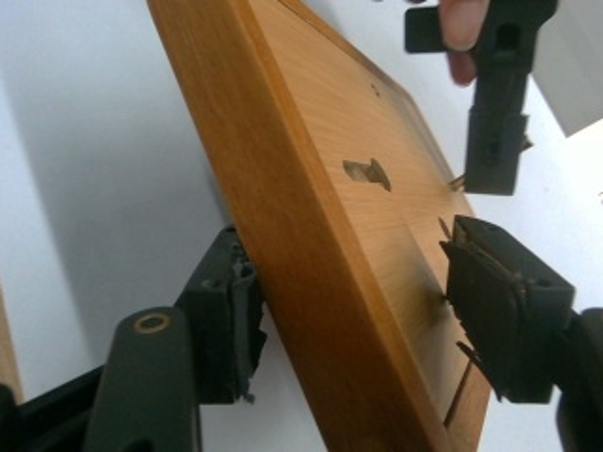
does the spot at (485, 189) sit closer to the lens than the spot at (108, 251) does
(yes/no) No
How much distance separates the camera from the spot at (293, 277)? 7.5 cm
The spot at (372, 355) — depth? 6.8 cm
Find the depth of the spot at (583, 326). 6.1 cm
